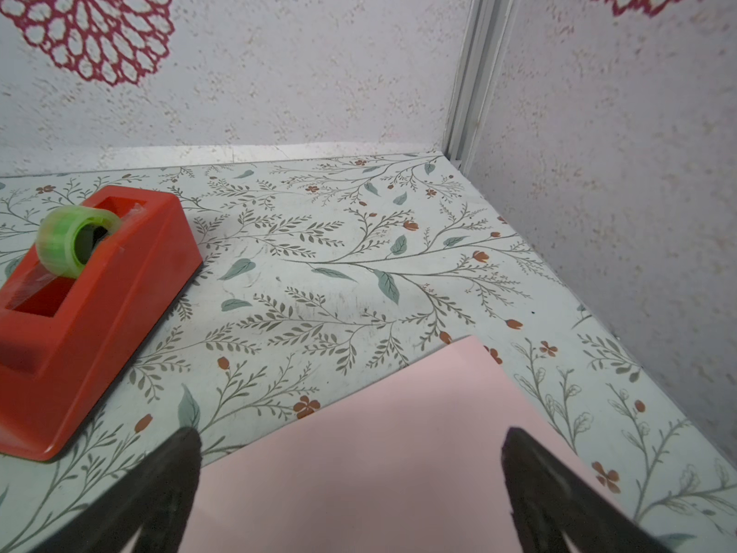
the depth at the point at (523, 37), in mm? 366 mm
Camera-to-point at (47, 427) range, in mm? 145 mm
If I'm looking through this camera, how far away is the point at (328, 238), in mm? 303 mm
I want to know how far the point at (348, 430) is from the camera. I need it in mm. 180 mm
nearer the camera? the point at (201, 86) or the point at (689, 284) The point at (689, 284)
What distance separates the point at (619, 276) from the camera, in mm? 292 mm
